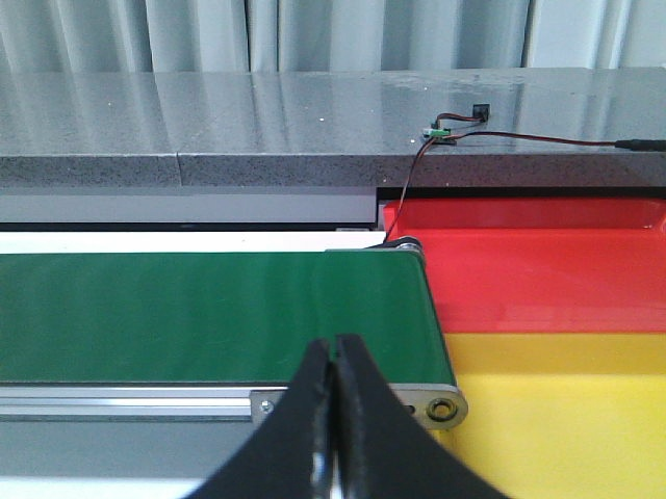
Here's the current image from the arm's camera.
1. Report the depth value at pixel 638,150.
about 21.2 in
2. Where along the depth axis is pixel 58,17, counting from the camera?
about 44.2 in
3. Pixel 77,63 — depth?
about 45.5 in
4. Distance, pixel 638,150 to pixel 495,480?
about 15.9 in
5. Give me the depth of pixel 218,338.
about 12.3 in
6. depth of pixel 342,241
about 22.9 in
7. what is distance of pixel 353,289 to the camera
about 14.0 in
